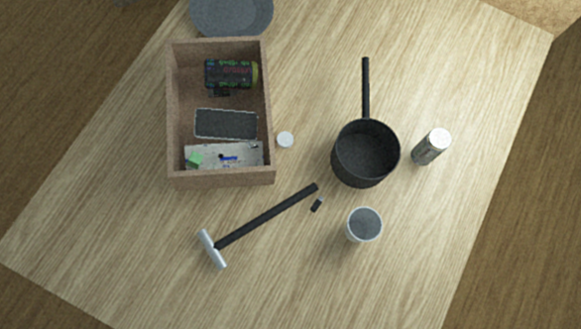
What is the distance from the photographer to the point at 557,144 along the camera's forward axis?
1.980 m

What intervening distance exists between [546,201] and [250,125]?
1452 millimetres

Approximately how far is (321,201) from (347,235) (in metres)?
0.112

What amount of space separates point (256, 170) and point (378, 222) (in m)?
0.326

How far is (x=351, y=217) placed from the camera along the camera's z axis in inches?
43.31

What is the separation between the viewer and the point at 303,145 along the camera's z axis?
1204 millimetres

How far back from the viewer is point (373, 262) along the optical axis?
3.651ft

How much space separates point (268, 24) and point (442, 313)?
0.934 meters

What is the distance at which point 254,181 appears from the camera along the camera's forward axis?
1.117m

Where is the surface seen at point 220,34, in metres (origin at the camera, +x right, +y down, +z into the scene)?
(-0.206, -0.383, 1.287)

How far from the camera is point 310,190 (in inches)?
44.75

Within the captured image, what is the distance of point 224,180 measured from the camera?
108.5 cm

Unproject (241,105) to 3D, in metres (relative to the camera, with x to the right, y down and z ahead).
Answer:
(-0.138, -0.166, 1.224)

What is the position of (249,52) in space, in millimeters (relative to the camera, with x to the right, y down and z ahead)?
(-114, -310, 1209)

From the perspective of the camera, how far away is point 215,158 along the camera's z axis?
1.086 metres

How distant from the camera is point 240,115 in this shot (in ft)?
3.628

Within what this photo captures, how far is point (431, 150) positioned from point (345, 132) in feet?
0.746
